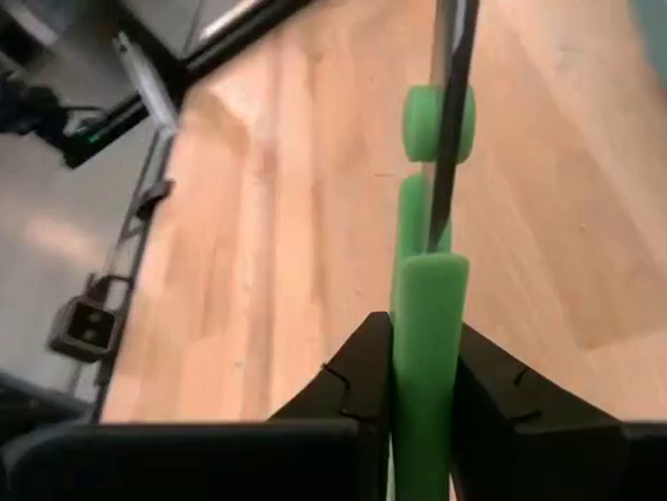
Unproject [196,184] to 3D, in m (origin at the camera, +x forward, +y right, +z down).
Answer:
(0.507, -0.150, -0.073)

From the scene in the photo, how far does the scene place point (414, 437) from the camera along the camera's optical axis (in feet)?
0.252

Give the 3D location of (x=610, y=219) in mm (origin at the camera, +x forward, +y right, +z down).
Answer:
(222, 143, -16)

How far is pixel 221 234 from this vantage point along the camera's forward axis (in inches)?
16.77

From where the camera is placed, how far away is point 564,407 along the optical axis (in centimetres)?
6.0

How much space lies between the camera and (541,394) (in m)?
0.064

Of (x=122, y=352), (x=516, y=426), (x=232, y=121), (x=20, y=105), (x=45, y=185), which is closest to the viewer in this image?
(x=516, y=426)

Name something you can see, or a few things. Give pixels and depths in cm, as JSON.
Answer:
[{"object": "blades", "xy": [448, 125], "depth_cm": 6.7}]

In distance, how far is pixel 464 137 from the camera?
0.226ft

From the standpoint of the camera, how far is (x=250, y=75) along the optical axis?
1.886ft

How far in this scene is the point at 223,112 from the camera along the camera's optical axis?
56.7cm

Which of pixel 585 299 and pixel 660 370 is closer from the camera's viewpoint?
pixel 660 370

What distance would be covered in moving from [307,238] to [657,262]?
0.754 feet

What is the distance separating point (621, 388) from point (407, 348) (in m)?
0.163

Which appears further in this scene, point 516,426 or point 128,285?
point 128,285

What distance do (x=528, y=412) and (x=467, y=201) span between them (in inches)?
9.32

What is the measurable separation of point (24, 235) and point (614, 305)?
3.974 meters

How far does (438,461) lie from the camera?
0.256 ft
